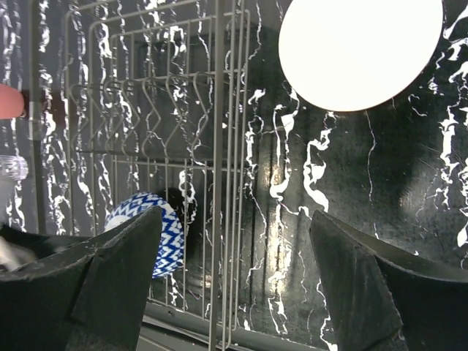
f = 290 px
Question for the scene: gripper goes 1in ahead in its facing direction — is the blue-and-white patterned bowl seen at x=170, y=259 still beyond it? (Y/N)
Y
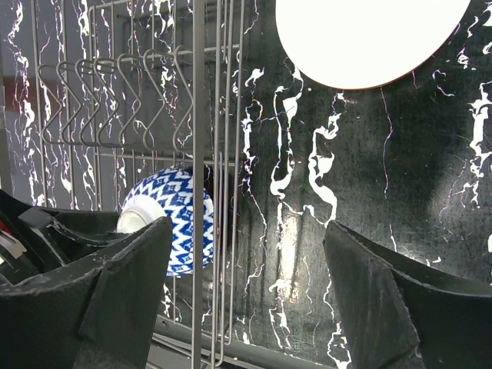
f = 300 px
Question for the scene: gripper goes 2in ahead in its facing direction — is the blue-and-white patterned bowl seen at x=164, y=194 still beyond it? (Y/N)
Y
